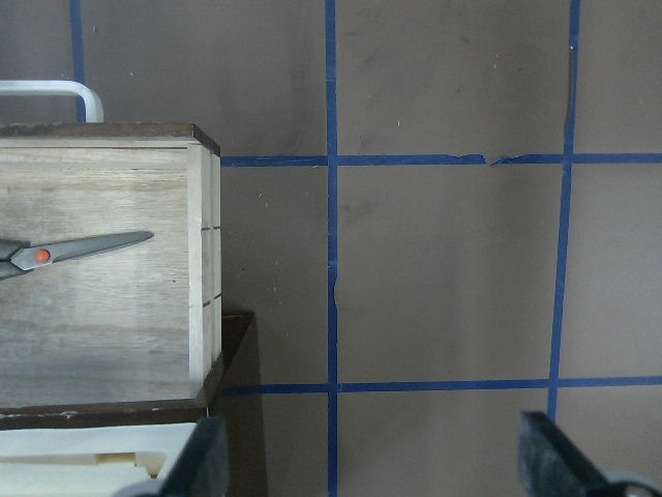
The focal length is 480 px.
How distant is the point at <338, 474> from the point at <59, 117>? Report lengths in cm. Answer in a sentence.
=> They're about 46.6 centimeters apart.
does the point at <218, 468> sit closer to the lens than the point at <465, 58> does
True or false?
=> True
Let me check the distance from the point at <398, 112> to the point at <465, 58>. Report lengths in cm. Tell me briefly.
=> Around 8.2 centimeters, point to point.
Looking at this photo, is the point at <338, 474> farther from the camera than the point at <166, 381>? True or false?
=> True
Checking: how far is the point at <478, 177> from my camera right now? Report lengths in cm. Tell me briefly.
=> Roughly 48.1 centimeters.
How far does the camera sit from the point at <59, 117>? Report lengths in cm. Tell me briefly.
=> 46.3 centimeters from the camera.
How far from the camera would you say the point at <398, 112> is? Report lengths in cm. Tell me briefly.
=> About 46.9 centimeters from the camera.
